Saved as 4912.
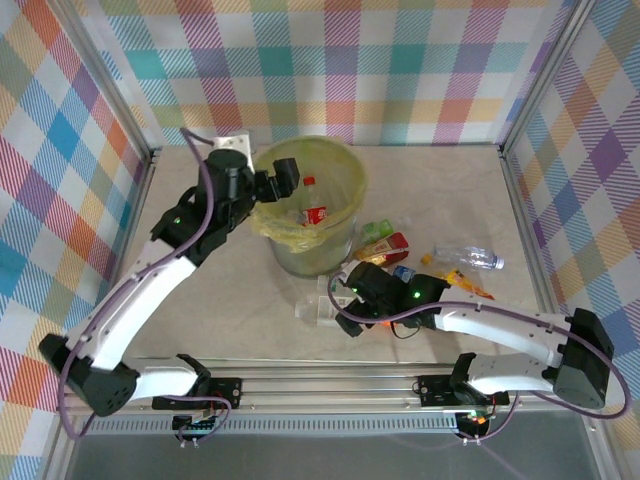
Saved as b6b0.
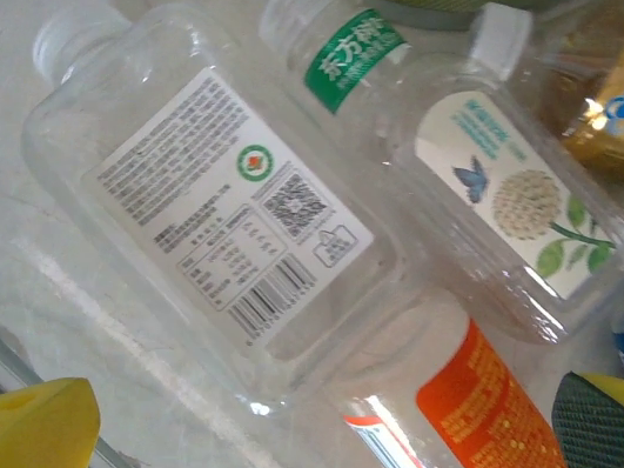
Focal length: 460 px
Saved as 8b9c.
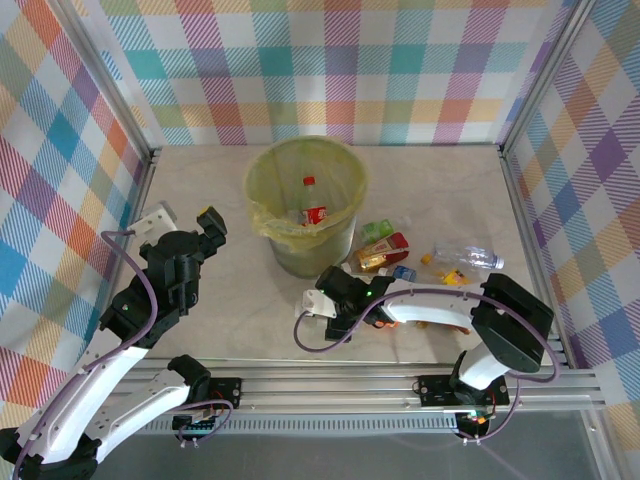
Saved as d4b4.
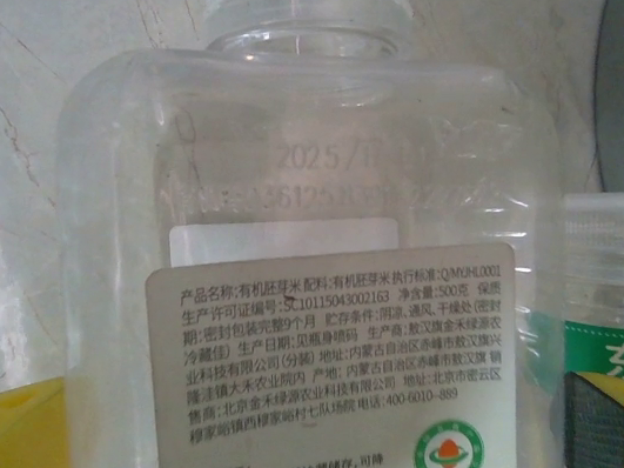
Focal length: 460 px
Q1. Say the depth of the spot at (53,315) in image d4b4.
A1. 0.11 metres

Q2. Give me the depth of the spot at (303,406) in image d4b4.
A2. 0.08 metres

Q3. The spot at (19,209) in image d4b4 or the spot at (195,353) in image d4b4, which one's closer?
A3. The spot at (195,353) in image d4b4

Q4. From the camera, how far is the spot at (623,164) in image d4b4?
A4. 0.13 metres

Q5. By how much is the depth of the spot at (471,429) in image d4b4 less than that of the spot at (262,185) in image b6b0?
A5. 0.08 metres

